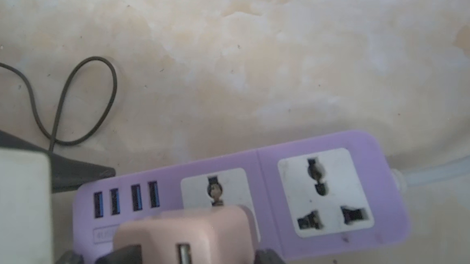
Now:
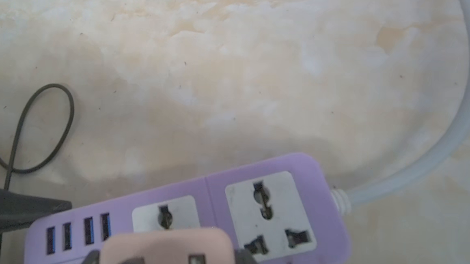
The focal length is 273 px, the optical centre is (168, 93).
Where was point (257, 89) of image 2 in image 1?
[316, 80]
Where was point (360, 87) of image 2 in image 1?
[432, 90]
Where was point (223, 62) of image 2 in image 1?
[280, 49]
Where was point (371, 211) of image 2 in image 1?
[433, 221]
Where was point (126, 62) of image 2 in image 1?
[175, 40]
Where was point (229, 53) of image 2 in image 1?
[287, 40]
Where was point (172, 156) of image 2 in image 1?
[221, 142]
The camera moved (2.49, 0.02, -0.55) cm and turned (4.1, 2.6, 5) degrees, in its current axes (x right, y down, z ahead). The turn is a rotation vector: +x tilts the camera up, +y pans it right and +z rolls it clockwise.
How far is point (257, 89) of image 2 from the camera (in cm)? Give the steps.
In image 1: (316, 80)
Lens distortion: small
Without the rotation = (316, 80) rotated by (-4.1, -2.6, -5) degrees = (299, 88)
Parallax in x = 299 - 257 = 42 px
Pixels from centre = 299 - 168 = 131 px
Depth = (focal length * move right - pixels from centre * move ahead) / parallax = (273 * 2.49 - 131 * (-0.55)) / 42 = (679.77 - (-72.05)) / 42 = 751.82 / 42 = 17.9 cm
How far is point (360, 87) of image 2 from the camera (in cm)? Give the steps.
In image 1: (432, 90)
Lens distortion: small
Without the rotation = (432, 90) rotated by (-4.1, -2.6, -5) degrees = (408, 88)
Parallax in x = 408 - 360 = 48 px
Pixels from centre = 408 - 168 = 240 px
Depth = (focal length * move right - pixels from centre * move ahead) / parallax = (273 * 2.49 - 240 * (-0.55)) / 48 = (679.77 - (-132)) / 48 = 811.77 / 48 = 16.9 cm
